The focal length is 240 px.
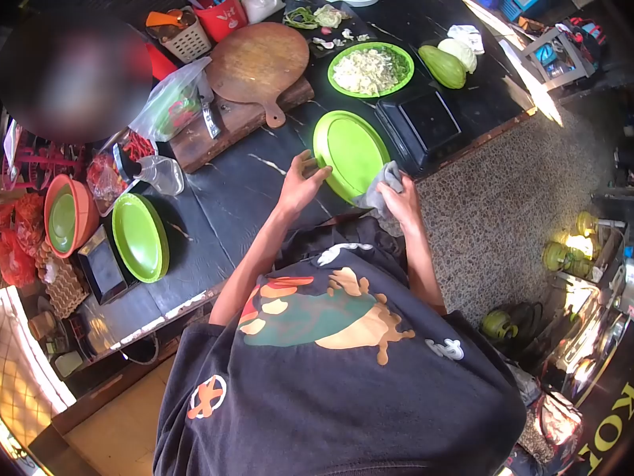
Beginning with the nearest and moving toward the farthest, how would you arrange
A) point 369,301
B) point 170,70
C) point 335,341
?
point 335,341
point 369,301
point 170,70

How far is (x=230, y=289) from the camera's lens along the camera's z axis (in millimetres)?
385

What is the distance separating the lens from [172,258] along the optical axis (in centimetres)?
56.3

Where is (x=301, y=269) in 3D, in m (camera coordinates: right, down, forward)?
(-0.024, 0.050, 0.390)

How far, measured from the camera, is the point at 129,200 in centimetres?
48.2

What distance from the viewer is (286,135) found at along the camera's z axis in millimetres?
541

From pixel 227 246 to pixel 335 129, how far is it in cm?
37.8

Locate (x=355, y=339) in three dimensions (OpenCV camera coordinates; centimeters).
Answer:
(3.8, 10.0, 22.3)

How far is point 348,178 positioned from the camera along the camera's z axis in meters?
0.526

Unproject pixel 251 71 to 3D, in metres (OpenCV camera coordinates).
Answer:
(-0.154, -0.399, 0.467)

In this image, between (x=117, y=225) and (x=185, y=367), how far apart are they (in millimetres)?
461

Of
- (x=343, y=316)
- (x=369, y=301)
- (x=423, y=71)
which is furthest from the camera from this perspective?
(x=423, y=71)

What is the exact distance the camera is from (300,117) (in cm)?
53.9

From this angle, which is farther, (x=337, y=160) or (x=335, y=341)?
(x=337, y=160)

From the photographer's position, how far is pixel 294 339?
241mm

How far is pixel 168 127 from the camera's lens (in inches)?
18.20

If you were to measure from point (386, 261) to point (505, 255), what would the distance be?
1669 mm

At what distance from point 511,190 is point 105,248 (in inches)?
87.52

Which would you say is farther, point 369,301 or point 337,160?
point 337,160

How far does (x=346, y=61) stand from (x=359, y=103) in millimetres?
119

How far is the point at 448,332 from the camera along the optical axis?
23.4cm

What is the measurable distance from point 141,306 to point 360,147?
756mm
